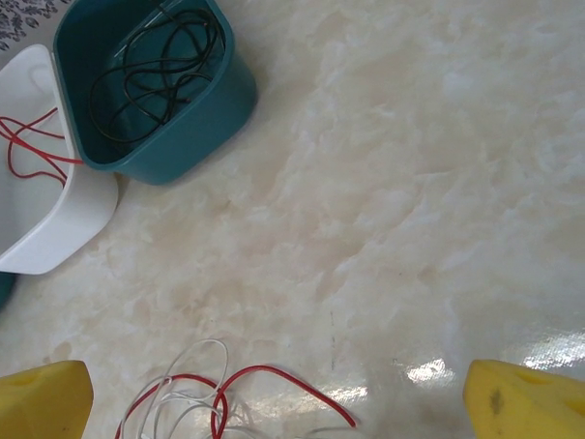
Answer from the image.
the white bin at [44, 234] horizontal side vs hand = left
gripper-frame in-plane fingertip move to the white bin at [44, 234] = 0.201 m left / 0.069 m down
